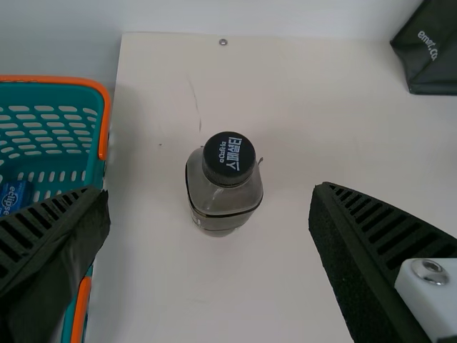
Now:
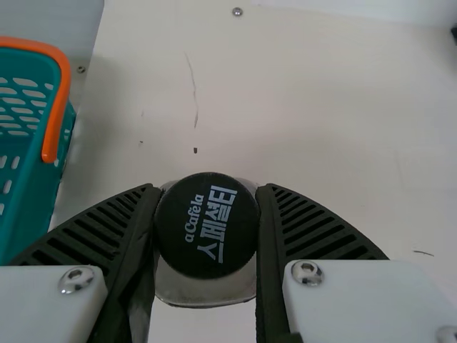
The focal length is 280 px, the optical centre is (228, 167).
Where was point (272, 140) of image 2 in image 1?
[258, 135]
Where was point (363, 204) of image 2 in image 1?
[331, 176]
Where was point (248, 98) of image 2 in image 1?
[238, 106]
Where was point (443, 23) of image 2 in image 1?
[382, 37]
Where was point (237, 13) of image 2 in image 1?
[223, 43]
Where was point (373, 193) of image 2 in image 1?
[338, 168]
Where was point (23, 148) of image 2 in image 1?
[58, 164]
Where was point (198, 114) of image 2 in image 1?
[200, 121]
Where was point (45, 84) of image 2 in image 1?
[83, 109]
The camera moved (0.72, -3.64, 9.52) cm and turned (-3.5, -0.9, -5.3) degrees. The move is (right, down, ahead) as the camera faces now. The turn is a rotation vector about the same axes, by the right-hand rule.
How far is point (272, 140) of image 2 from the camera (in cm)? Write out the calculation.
Same point in image 1: (258, 135)
Lens distortion: small
Corrected for the turn = (258, 135) rotated by (3.5, 0.9, 5.3) degrees = (266, 121)
Parallax in y = 121 - 140 = -19 px
Pixels from centre = 121 - 167 = -46 px
Depth = (focal length * move down - pixels from centre * move ahead) / parallax = (280 * (-3.64) - (-46) * 9.52) / (-19) = (-1019.2 - (-437.92)) / (-19) = -581.28 / (-19) = 30.6 cm
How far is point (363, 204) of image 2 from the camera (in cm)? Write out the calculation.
Same point in image 1: (331, 176)
Lens distortion: small
Corrected for the turn = (331, 176) rotated by (3.5, 0.9, 5.3) degrees = (335, 169)
Parallax in y = 169 - 204 = -35 px
Pixels from centre = 169 - 167 = 2 px
Depth = (focal length * move down - pixels from centre * move ahead) / parallax = (280 * (-3.64) - 2 * 9.52) / (-35) = (-1019.2 - 19.04) / (-35) = -1038.24 / (-35) = 29.7 cm
